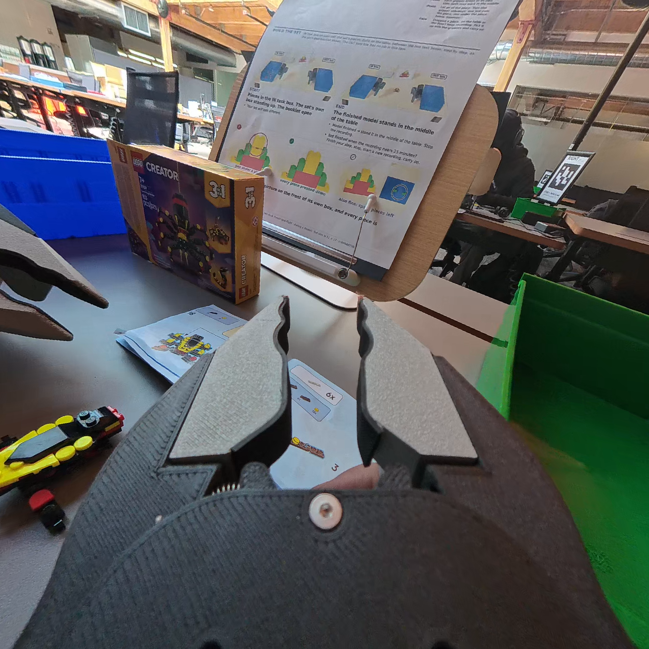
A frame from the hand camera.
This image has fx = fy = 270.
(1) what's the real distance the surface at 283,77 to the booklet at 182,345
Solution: 35.4 centimetres.
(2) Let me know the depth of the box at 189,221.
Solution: 30.6 centimetres.
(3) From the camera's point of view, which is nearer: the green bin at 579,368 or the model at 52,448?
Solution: The model.
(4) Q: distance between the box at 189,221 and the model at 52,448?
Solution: 24.1 centimetres.
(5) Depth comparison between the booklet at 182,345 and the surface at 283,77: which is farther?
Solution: The surface at 283,77.
